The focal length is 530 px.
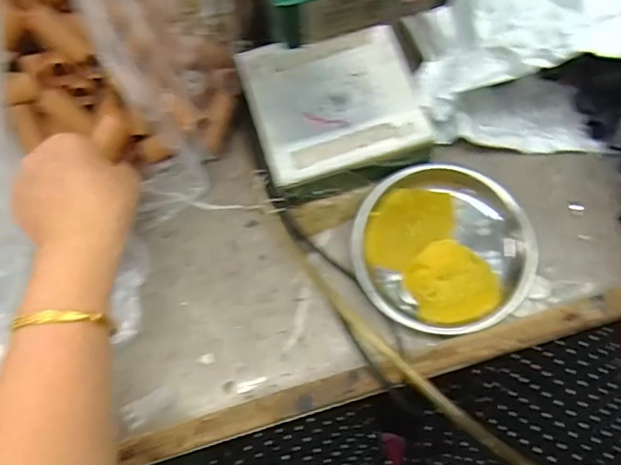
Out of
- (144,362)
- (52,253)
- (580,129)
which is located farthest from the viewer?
(580,129)

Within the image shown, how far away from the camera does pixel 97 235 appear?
1.070 ft

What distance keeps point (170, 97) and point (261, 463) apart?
318mm

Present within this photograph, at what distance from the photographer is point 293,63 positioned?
0.422 meters

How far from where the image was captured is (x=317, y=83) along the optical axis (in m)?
0.415

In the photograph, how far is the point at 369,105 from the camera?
1.329 feet

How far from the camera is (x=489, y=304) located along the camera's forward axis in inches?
15.53

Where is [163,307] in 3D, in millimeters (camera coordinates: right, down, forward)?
(-113, 58, 407)

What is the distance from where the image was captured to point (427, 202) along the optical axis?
1.387 ft

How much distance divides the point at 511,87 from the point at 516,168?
68 millimetres

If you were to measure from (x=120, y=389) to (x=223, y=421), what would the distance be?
0.082m

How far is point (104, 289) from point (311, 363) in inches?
6.24

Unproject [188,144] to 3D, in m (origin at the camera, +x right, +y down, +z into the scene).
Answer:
(-0.096, -0.069, 0.416)

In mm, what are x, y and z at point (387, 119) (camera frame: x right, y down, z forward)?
(58, -86, 402)

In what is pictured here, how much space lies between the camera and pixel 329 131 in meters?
0.400

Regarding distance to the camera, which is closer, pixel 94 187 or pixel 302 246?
pixel 94 187

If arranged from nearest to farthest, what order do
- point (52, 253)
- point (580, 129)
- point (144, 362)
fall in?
point (52, 253) → point (144, 362) → point (580, 129)

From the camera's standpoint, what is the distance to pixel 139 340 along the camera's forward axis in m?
0.395

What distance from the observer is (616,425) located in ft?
1.469

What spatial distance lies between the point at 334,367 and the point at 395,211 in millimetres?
128

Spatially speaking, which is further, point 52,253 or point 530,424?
point 530,424

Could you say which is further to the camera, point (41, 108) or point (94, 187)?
point (41, 108)

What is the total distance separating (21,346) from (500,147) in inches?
14.34
